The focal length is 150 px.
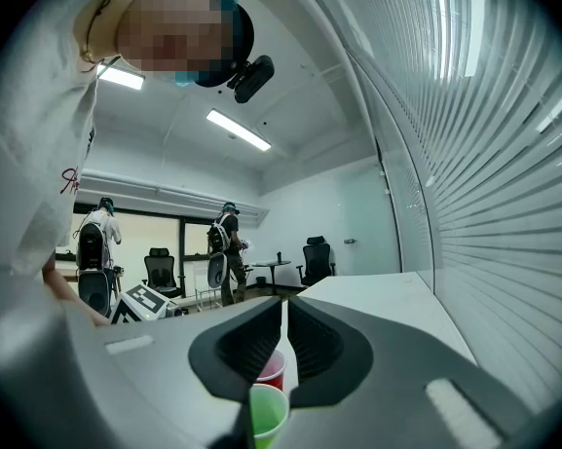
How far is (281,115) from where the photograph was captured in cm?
257.9

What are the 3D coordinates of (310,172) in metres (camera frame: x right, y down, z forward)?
(0.686, -1.221, 3.343)

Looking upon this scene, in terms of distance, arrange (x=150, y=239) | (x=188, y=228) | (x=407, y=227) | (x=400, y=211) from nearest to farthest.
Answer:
(x=407, y=227) < (x=400, y=211) < (x=150, y=239) < (x=188, y=228)

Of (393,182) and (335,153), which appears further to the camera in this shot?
(335,153)

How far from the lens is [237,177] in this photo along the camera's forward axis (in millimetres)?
3856

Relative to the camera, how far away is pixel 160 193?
2151 mm

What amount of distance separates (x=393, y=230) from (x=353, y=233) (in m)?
0.728

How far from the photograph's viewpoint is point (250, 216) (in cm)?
421.3

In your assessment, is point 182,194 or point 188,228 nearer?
point 182,194

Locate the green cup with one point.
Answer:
(266, 416)

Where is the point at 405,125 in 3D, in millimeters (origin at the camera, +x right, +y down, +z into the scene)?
(514, -415, 429)

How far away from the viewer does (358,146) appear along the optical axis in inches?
103.64

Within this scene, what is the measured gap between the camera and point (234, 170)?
12.456ft

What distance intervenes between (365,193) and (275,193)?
230.6 cm

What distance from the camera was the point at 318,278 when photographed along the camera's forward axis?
2510mm

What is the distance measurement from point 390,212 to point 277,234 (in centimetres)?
258.5

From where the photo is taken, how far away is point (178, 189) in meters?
2.338

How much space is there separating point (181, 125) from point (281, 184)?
8.866 feet
